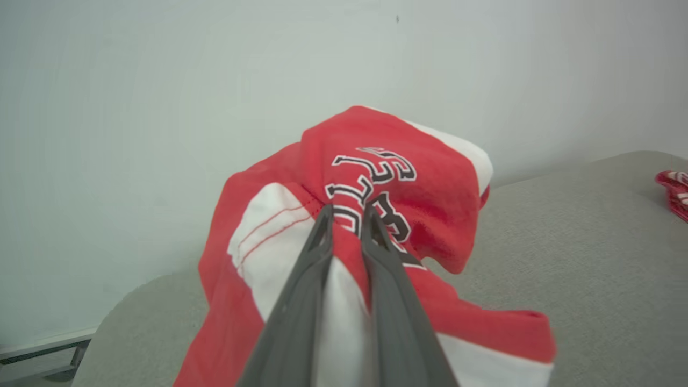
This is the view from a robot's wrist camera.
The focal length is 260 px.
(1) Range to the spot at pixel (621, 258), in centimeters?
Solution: 28.7 centimeters from the camera.
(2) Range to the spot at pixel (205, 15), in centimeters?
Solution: 28.9 centimeters from the camera.
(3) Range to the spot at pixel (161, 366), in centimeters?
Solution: 24.9 centimeters from the camera.
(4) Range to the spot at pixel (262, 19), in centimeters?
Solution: 30.4 centimeters from the camera.
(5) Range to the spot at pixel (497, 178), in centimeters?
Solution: 56.4 centimeters from the camera.
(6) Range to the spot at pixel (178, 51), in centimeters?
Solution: 30.2 centimeters from the camera.
